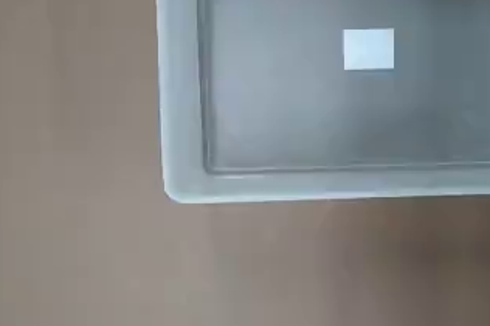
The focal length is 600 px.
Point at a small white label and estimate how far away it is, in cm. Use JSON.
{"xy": [369, 52], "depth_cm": 54.8}
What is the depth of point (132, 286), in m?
0.56
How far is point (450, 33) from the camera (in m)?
0.55
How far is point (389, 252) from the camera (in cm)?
55.7
